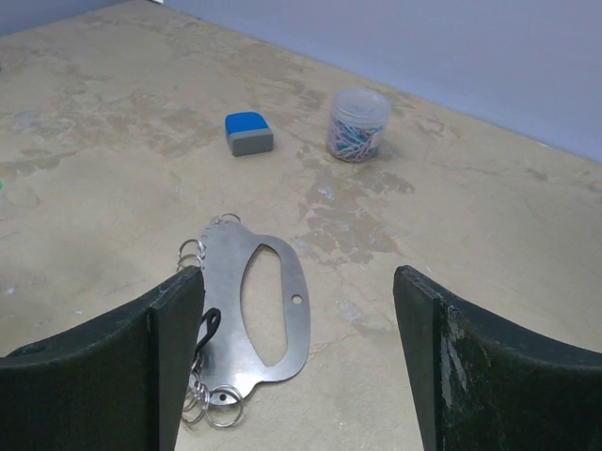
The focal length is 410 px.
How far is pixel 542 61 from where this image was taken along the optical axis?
466 mm

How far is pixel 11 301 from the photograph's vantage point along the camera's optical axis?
28.3 cm

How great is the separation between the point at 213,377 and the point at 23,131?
1.133 feet

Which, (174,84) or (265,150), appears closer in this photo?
(265,150)

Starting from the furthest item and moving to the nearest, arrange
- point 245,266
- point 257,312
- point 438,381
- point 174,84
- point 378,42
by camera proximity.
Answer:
point 378,42 → point 174,84 → point 245,266 → point 257,312 → point 438,381

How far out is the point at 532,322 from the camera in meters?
0.302

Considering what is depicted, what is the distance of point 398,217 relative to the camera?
0.373 metres

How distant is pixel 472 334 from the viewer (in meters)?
0.084

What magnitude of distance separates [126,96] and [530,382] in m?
0.518

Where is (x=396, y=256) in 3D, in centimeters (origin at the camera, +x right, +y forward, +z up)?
(7.9, 33.9, -2.6)

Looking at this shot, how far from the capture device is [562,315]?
1.012 ft

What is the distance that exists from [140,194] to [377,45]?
38.6cm

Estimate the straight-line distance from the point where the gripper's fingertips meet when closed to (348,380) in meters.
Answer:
0.143

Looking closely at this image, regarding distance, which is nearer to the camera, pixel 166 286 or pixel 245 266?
pixel 166 286

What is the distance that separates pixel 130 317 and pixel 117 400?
2.0 centimetres

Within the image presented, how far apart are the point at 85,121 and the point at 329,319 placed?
1.135 feet

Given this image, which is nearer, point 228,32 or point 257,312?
point 257,312

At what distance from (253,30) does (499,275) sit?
1.787 ft

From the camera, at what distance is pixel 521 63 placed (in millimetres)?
479

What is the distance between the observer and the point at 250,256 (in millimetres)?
326

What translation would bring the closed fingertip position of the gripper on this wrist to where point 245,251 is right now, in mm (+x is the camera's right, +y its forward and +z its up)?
(-43, 180, -3)

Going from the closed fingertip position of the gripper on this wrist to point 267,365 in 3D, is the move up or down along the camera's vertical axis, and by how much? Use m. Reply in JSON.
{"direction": "down", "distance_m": 0.073}

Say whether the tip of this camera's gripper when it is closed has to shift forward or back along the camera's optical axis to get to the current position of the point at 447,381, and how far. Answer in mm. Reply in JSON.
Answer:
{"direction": "back", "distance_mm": 54}

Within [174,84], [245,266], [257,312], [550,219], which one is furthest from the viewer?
[174,84]

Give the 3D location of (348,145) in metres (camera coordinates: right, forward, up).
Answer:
(0.048, 0.413, 0.081)

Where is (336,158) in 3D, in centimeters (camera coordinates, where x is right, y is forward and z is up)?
(3.7, 42.8, 7.0)

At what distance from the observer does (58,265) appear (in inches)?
12.11
